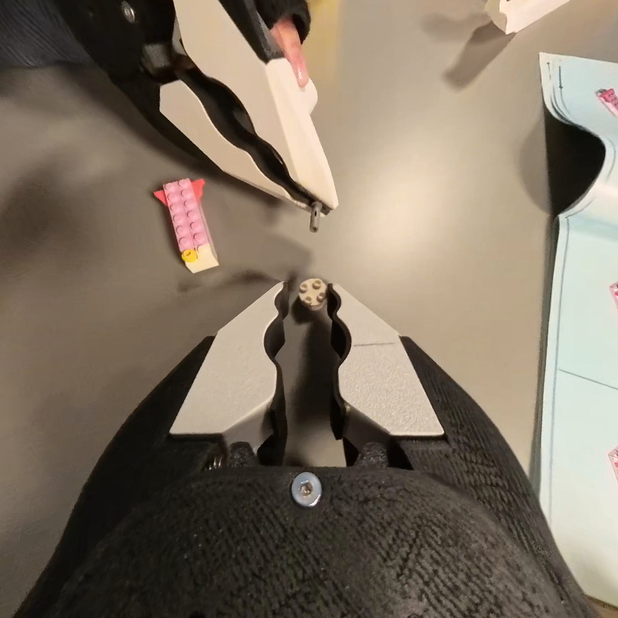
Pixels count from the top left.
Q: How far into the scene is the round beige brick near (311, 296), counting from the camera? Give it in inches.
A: I'd estimate 6 in.
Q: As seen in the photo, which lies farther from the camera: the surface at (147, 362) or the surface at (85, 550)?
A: Probably the surface at (147, 362).
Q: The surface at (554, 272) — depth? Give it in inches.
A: The camera is 6 in from the surface at (554, 272).
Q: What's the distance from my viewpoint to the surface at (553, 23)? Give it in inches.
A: Roughly 9 in.
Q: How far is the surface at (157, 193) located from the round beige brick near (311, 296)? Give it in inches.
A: Best guess: 5 in.
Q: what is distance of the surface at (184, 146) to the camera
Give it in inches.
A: Around 6 in.
